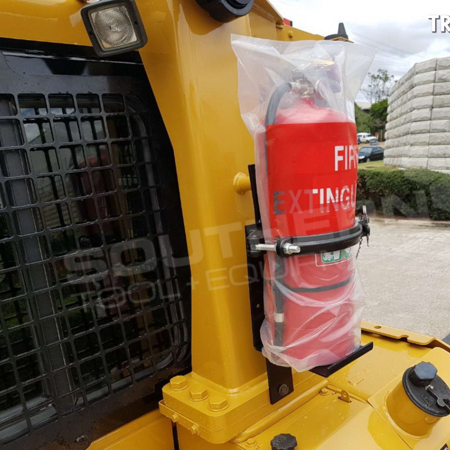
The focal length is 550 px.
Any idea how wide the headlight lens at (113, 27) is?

I'd estimate 92 mm.

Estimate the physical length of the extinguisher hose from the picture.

Around 487 mm, longest side.

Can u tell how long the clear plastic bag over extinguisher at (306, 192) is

Estimated 597 mm.

